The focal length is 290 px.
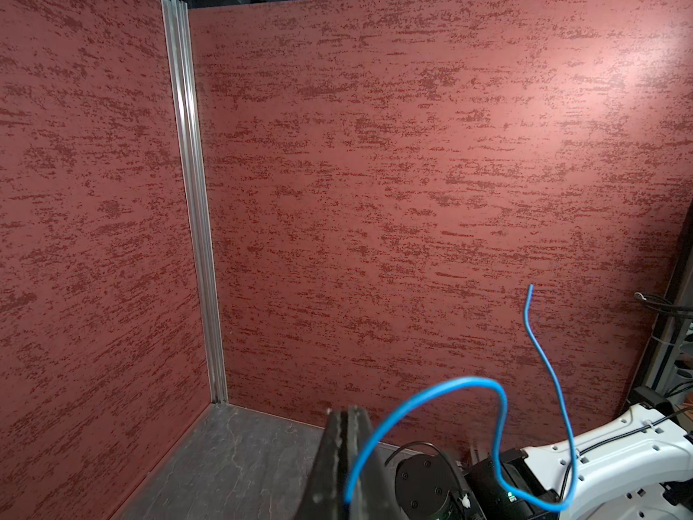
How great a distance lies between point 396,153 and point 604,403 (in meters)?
0.69

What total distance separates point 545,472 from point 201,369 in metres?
0.82

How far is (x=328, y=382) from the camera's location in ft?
2.66

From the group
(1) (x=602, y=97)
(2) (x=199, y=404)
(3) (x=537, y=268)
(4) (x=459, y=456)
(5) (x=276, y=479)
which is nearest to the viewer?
(1) (x=602, y=97)

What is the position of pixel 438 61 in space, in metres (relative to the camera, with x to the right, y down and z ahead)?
(0.173, -0.346, 0.540)

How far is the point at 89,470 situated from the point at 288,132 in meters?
0.73

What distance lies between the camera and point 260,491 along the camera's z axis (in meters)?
0.65

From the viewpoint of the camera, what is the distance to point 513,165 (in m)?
0.56

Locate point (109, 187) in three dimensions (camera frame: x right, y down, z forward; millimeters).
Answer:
(-427, -122, 528)

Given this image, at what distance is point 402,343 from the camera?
0.72 m

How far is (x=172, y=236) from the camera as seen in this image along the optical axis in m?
0.68

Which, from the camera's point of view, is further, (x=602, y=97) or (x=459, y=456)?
(x=459, y=456)

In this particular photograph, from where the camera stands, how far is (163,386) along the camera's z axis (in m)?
0.71

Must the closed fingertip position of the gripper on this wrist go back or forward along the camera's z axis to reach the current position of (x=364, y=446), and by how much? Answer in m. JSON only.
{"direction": "back", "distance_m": 0.023}

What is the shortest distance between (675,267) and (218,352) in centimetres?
106.1

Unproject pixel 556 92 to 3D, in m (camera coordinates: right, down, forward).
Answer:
(0.372, -0.278, 0.511)

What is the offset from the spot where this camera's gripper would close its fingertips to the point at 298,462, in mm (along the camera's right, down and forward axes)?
(-116, 408, 616)

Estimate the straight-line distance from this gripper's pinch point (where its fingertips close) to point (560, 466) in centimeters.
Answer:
38.6

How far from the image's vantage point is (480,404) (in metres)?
0.72

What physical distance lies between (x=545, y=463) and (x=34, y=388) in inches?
28.54

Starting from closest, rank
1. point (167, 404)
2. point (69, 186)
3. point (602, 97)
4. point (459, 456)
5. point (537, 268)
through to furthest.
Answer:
point (69, 186)
point (602, 97)
point (537, 268)
point (167, 404)
point (459, 456)

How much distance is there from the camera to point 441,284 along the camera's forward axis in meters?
0.66

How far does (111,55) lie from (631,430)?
0.92 metres

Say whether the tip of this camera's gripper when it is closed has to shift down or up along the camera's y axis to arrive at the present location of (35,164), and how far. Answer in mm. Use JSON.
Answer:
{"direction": "up", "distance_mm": 178}

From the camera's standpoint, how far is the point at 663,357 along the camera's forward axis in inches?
22.15

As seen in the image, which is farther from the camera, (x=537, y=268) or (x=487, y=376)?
(x=487, y=376)

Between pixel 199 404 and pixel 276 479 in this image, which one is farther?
pixel 199 404
